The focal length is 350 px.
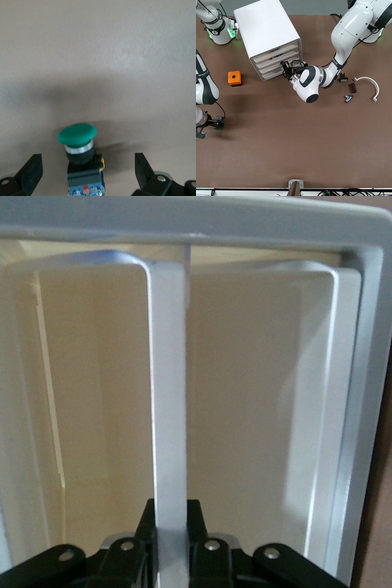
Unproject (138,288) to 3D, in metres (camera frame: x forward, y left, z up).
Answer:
(0.271, 0.044, 0.080)

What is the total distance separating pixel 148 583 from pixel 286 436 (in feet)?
0.327

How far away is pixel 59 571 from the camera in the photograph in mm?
102

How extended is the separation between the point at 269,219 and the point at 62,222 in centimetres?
6.2

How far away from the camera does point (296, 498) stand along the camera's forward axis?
182 mm

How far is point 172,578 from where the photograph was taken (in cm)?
13.7

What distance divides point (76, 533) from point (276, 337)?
30.6 cm

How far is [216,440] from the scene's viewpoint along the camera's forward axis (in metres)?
0.245

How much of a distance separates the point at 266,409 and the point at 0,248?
14.4 cm

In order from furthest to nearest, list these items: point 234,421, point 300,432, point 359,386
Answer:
point 234,421
point 300,432
point 359,386

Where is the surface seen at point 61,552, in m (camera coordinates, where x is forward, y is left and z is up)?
(0.109, 0.043, -0.052)

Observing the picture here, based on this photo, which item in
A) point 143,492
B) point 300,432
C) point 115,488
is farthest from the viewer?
point 115,488

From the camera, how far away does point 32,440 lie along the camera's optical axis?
0.504 feet

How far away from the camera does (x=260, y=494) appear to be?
0.709 ft

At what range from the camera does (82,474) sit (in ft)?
1.409

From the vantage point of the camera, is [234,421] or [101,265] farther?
[234,421]

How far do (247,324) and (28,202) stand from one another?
130 mm

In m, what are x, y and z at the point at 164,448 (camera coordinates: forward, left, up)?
(0.122, 0.011, -0.020)

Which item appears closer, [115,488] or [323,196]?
[323,196]

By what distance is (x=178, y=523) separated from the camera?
131 mm

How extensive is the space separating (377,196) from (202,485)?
8.40 inches

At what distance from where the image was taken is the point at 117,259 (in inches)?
4.37

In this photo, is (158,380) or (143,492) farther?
(143,492)
